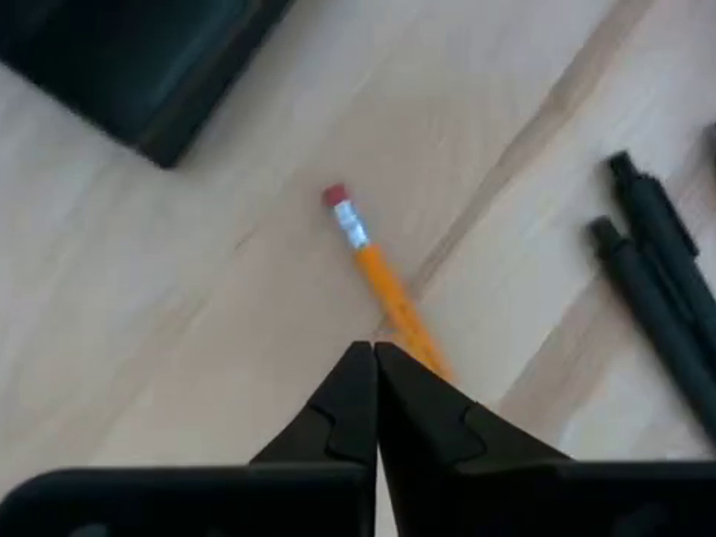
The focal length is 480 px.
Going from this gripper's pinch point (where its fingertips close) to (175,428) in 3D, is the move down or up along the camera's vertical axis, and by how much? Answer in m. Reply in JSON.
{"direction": "down", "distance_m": 0.029}

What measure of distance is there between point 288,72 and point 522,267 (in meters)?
0.09

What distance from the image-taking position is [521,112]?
0.15 meters

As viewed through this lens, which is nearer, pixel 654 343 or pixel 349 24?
pixel 349 24

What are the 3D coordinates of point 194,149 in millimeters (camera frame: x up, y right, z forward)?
(34, -48, 138)

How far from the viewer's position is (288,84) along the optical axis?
0.14 m

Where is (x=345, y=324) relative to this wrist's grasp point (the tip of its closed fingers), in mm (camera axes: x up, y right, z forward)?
(3, -7, 38)

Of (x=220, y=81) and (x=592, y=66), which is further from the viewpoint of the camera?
(x=592, y=66)

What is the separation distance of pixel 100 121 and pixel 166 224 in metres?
0.03

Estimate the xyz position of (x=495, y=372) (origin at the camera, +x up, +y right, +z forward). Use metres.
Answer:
(-0.033, 0.043, 0.156)

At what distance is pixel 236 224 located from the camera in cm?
14.1

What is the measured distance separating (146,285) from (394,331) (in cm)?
7.6

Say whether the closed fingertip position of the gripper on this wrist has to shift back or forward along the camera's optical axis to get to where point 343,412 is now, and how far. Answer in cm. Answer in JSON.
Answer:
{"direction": "back", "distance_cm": 3.8}

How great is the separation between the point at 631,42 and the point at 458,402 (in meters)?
0.14

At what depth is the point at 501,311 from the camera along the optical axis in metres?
0.15

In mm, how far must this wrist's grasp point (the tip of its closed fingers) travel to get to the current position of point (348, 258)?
44

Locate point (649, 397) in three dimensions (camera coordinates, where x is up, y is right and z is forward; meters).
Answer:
(-0.043, 0.096, 0.164)

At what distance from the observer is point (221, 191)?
0.14 m

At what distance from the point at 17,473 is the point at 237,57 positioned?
0.14 m

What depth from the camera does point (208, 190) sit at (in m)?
0.14

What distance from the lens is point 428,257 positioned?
0.15 metres

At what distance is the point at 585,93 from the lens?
6.05 inches

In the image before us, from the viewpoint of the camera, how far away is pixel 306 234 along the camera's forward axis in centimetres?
14.4

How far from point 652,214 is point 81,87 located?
6.49 inches
